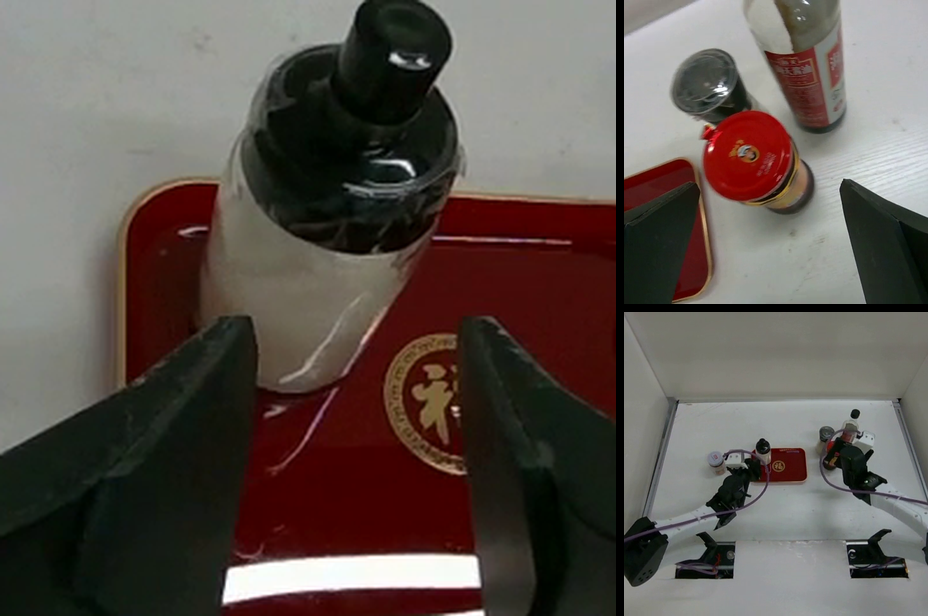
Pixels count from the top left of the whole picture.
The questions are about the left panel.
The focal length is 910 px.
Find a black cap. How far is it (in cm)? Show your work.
Position in the image: (393, 61)
Edge pixels: (360, 119), (418, 2)
Size in pixels = sqrt((418 - 360)**2 + (119 - 2)**2) = 131 px
Actual size ~ 3.1 cm
Depth = focal length * actual size / size in pixels = 910 * 3.1 / 131 = 21.5 cm
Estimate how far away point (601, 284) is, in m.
0.384
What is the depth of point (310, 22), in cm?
42.1
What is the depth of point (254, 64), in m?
0.397
